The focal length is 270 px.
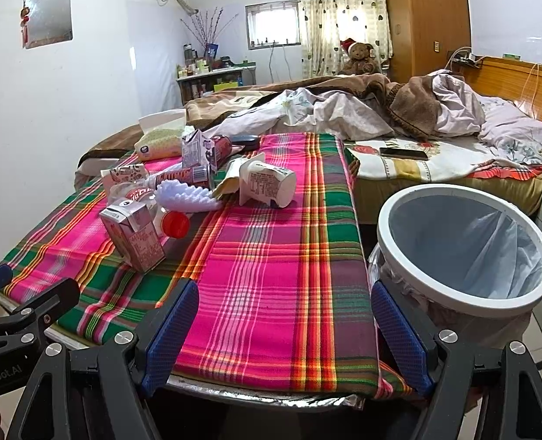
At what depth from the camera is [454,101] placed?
0.798m

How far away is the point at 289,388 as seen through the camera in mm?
153

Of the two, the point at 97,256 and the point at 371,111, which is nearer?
the point at 97,256

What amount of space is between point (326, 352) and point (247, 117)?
0.758 meters

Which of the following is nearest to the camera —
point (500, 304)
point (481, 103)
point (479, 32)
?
point (500, 304)

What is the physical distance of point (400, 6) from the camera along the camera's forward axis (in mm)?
1498

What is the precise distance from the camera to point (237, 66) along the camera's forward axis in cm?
239.4

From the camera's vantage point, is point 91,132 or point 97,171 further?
point 91,132

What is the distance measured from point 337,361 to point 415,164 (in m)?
0.700

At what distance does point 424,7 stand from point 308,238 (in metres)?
2.186

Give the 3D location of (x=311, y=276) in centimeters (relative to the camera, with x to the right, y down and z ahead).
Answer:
(3.7, 5.2, 24.1)

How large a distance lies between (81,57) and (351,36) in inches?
93.85

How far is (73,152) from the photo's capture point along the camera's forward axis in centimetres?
129.7

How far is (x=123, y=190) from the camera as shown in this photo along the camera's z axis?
33.0 cm

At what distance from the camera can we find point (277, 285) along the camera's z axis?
9.31 inches

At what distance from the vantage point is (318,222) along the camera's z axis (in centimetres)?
31.5

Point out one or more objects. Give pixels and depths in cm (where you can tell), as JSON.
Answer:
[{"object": "carton", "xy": [133, 239], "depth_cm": 24.1}, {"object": "phone", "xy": [403, 153], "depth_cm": 76.1}, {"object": "white-rimmed bin", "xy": [466, 295]}, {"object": "bed", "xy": [419, 120], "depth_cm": 87.0}]

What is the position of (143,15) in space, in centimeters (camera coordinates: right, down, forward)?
(-110.9, -172.4, 161.6)
